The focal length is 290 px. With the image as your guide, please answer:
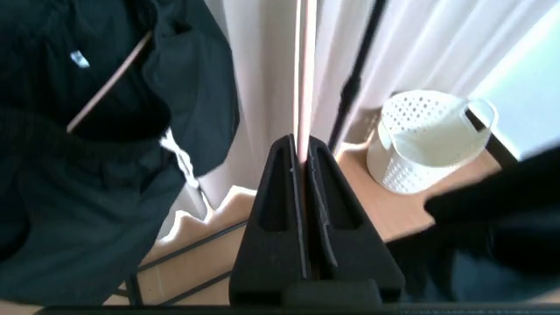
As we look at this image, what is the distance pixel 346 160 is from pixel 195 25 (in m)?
1.107

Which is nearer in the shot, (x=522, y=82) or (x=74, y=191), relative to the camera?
(x=74, y=191)

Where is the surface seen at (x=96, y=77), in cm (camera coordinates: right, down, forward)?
(-20.3, -9.0, 32.2)

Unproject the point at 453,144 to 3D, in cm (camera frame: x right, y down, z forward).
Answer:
(78.9, -5.5, 126.6)

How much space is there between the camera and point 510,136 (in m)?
1.337

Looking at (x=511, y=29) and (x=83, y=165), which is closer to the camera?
(x=83, y=165)

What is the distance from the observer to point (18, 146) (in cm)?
24.0

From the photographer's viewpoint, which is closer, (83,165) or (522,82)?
(83,165)

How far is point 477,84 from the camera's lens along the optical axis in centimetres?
135.7

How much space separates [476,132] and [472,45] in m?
0.344

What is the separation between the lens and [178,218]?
124.4 centimetres

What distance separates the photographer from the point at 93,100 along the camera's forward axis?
306 mm

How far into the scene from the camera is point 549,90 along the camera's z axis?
3.724 ft

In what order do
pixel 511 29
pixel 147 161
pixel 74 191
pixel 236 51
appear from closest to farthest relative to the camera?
pixel 74 191 → pixel 147 161 → pixel 236 51 → pixel 511 29

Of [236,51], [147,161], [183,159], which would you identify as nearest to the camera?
[147,161]

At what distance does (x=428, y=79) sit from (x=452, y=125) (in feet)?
0.839

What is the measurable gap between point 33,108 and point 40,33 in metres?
0.071

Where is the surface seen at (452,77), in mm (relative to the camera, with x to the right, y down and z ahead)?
(758, -343, 1221)

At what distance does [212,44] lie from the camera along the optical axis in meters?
0.510

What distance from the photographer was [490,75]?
132.3 cm

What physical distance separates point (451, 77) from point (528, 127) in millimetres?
427

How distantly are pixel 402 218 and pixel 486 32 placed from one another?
79.3 centimetres

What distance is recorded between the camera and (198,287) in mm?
1115
